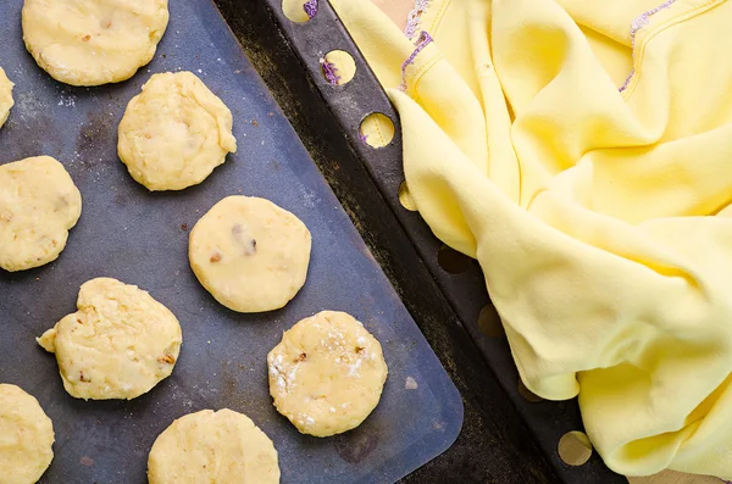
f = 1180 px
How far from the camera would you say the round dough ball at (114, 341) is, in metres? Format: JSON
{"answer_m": 0.557}

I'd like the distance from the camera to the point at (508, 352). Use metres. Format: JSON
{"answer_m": 0.568}

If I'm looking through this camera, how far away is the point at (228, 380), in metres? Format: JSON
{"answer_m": 0.571}

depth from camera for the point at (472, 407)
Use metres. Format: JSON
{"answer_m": 0.607}

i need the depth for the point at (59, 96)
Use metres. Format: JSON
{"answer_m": 0.583}

